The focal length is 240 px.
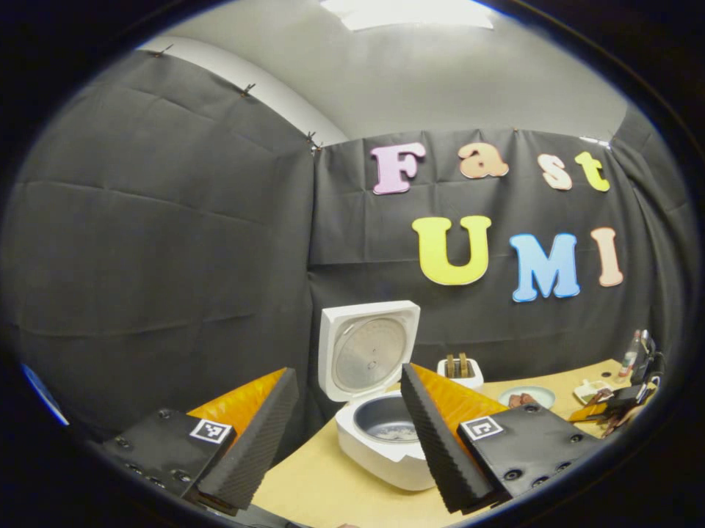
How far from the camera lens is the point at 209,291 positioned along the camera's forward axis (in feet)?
2.195

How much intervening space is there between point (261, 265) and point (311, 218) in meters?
0.487

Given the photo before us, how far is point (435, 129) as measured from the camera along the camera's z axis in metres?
1.076

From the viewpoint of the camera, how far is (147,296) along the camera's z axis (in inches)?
17.72

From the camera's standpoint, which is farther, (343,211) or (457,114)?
(457,114)

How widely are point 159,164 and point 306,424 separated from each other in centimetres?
148.8

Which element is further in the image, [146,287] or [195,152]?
[195,152]

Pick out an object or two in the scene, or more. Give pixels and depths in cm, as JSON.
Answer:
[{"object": "cooker", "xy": [388, 433], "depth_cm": 44.4}]

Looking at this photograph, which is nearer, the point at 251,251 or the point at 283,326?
the point at 251,251

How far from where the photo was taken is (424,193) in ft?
3.420

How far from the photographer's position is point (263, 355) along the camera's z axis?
84.2 centimetres

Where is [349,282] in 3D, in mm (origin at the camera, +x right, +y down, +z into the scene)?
(-15, 100, 1094)

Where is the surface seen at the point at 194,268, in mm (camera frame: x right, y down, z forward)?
(-497, 13, 619)

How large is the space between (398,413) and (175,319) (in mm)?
699

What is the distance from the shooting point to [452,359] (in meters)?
0.650

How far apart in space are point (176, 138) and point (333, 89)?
242.2 cm

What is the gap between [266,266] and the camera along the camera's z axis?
946mm

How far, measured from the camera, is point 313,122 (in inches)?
92.77
